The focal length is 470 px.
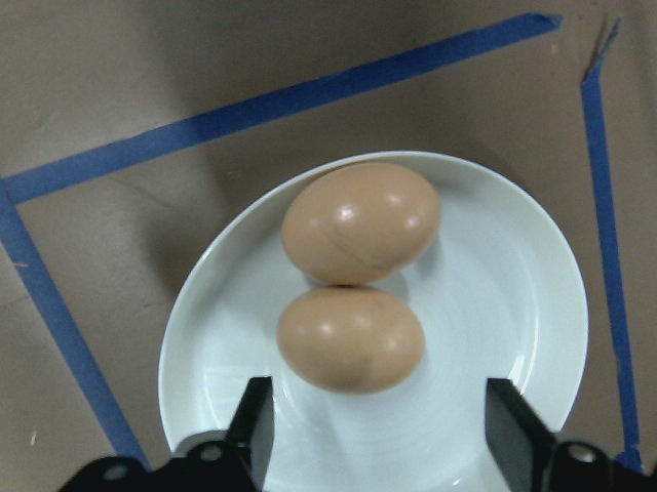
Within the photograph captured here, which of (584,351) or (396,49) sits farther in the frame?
(584,351)

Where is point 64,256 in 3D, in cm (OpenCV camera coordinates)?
(-10.2, 0.4, 18.0)

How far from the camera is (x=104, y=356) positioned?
0.19 metres

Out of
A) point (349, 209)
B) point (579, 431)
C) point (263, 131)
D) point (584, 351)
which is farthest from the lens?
point (579, 431)

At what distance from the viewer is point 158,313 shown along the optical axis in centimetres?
19.3

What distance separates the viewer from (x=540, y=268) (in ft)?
0.71

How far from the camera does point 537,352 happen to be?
9.04 inches

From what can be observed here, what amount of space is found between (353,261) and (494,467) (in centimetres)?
14.8

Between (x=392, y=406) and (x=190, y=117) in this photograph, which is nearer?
(x=190, y=117)

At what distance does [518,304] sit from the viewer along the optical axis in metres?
0.22

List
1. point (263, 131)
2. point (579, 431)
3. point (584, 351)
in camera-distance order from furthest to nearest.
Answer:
1. point (579, 431)
2. point (584, 351)
3. point (263, 131)

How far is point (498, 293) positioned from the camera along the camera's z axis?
0.22 meters

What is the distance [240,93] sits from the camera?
0.18 metres

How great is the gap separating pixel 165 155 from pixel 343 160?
6.7cm

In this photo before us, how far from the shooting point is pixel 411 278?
20.8 cm

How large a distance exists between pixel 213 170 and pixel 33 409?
0.400 feet

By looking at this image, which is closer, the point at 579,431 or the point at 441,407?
the point at 441,407

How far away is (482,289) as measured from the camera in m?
0.22

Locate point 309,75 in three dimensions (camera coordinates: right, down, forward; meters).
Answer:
(-0.009, -0.066, 0.183)

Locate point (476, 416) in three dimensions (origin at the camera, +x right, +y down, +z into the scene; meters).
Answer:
(0.071, 0.084, 0.235)

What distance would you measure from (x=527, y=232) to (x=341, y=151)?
0.291 ft

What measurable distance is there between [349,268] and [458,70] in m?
0.09

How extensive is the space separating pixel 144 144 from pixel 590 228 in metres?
0.20
